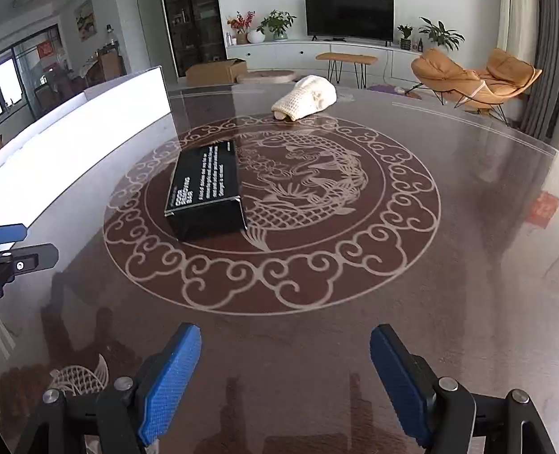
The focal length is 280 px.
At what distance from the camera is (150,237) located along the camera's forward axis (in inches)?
8.99

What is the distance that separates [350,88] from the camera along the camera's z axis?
1.672 ft

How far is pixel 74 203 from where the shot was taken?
0.299m

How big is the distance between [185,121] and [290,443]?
47.7 centimetres

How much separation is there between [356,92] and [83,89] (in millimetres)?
4600

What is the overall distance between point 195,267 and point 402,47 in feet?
9.675

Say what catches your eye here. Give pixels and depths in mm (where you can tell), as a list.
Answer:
- white cabinet (283, 57): 2563 mm
- floor (181, 82)
- orange lounge chair (476, 78): 1112 mm

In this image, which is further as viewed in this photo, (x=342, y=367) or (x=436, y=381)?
(x=342, y=367)

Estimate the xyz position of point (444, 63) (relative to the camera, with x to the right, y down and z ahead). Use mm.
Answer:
(1212, -1268, 1531)

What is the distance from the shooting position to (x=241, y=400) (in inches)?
4.98

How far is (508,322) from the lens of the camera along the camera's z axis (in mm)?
136

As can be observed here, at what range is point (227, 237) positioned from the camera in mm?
219

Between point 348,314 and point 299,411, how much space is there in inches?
2.63

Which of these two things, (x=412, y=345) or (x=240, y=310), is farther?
(x=240, y=310)

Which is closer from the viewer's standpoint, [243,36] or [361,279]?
[361,279]

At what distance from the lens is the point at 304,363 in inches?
5.51

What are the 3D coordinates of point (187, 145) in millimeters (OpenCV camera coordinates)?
(-128, -116, 360)

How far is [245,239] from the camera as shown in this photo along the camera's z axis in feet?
0.706
